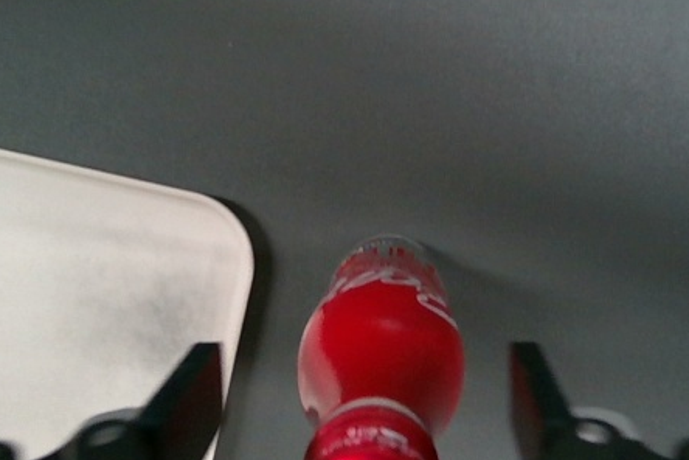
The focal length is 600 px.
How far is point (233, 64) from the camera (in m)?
0.286
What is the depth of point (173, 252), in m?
0.284
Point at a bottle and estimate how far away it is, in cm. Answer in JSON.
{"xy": [380, 365], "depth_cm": 16.2}
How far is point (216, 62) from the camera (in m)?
0.286
